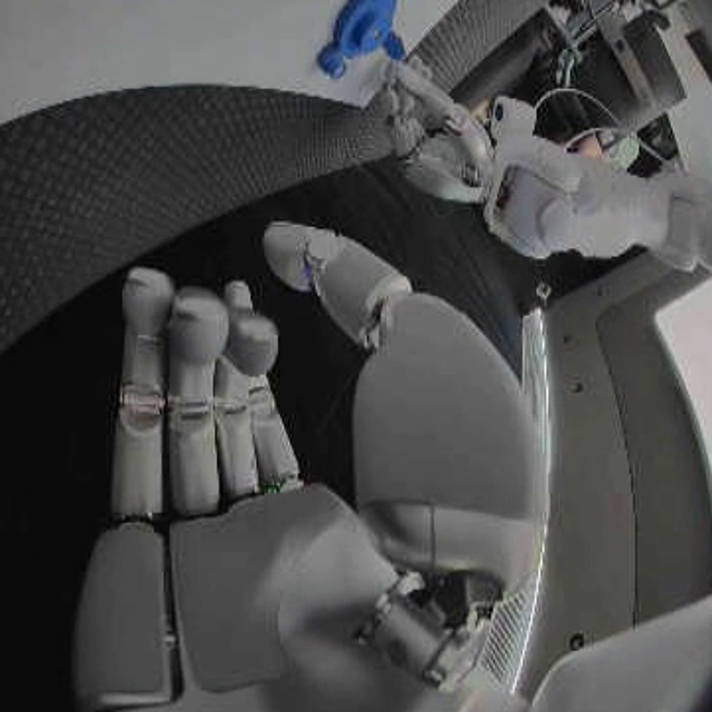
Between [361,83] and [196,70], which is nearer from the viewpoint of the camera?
[196,70]

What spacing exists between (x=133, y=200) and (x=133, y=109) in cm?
7.4

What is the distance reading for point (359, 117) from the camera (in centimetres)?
34.0

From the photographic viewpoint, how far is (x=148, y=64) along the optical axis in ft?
0.231

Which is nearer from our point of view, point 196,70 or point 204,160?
point 196,70

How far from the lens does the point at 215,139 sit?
6.62 inches

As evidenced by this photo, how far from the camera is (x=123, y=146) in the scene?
10.0 cm

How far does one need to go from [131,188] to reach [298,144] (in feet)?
0.706

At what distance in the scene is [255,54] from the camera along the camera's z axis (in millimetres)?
119

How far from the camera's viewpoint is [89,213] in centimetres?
11.0

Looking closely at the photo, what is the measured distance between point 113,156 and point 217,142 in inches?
3.74

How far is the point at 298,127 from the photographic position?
251 millimetres

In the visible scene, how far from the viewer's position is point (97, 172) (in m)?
0.095

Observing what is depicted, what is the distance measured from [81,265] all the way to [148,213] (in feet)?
0.231

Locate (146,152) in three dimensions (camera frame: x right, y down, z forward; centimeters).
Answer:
(-13.6, -11.0, 12.0)

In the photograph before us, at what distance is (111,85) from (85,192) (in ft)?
0.227

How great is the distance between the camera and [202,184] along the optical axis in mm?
203

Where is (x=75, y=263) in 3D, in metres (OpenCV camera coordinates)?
(-0.217, -0.056, 0.126)

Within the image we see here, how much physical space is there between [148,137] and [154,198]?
0.062 m

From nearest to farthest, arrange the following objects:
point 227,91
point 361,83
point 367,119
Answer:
point 227,91, point 361,83, point 367,119

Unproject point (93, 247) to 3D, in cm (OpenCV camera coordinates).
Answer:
(-20.6, -6.8, 13.6)

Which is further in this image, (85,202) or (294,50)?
(294,50)

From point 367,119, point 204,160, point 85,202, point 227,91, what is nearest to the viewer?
point 85,202
